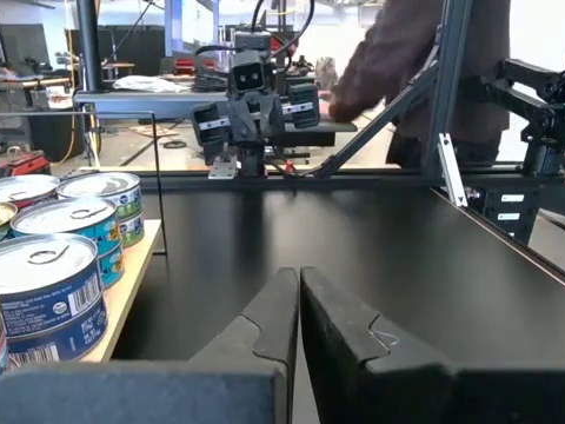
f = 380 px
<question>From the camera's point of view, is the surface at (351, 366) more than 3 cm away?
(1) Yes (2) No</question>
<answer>(1)</answer>
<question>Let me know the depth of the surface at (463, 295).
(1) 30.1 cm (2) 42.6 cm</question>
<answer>(2)</answer>
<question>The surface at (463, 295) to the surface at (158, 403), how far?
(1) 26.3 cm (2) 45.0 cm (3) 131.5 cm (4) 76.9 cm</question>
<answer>(2)</answer>
